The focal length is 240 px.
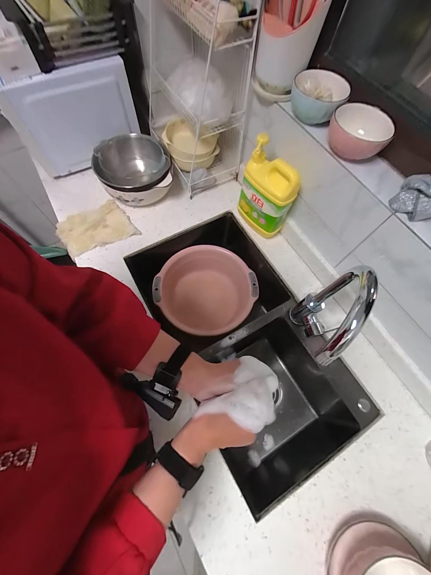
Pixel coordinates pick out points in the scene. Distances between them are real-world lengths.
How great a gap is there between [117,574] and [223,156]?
0.933 m

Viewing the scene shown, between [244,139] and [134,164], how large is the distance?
0.370 m

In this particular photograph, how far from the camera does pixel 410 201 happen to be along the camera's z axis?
1.380ft

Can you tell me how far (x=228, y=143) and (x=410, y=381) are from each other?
0.821m

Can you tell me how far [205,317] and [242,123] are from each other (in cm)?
60.9

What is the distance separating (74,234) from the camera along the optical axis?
701 mm

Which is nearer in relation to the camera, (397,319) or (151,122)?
(397,319)

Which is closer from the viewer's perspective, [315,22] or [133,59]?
[315,22]

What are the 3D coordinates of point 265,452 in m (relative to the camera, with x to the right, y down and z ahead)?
(0.144, 0.473, 0.683)

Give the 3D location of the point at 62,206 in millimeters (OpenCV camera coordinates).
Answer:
(-519, -276, 809)

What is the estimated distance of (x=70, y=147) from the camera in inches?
29.49

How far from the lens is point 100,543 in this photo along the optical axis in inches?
9.10

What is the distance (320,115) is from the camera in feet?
1.597

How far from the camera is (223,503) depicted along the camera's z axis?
477 mm

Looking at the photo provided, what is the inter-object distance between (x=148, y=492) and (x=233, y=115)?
30.79 inches

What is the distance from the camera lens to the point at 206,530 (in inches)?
18.08

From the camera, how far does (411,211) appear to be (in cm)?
42.5

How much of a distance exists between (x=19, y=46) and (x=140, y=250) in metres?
0.511

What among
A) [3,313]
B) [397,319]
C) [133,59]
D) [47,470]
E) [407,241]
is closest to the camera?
[3,313]

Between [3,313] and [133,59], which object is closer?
[3,313]

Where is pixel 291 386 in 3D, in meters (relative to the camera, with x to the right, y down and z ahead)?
(0.247, 0.323, 0.775)

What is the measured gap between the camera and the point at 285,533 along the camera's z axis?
46.3 centimetres

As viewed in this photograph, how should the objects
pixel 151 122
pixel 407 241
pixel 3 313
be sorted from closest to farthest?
pixel 3 313 < pixel 407 241 < pixel 151 122
